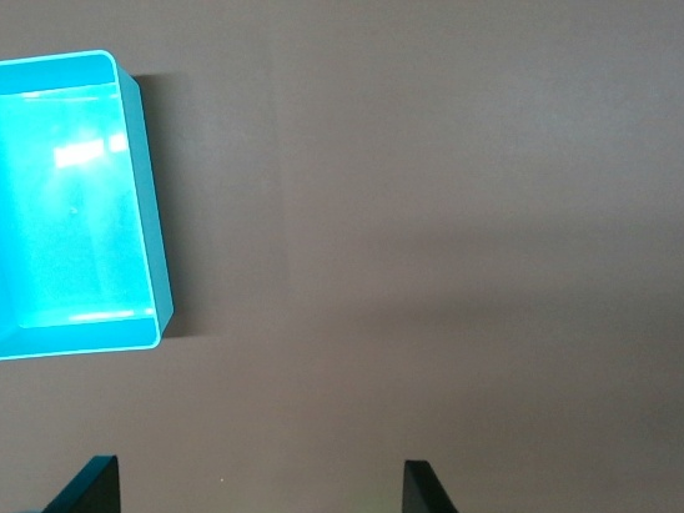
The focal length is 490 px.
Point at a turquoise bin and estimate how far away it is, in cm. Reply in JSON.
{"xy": [157, 237], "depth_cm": 61.2}
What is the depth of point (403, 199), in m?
0.616
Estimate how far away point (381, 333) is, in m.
0.661
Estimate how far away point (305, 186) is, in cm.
61.4
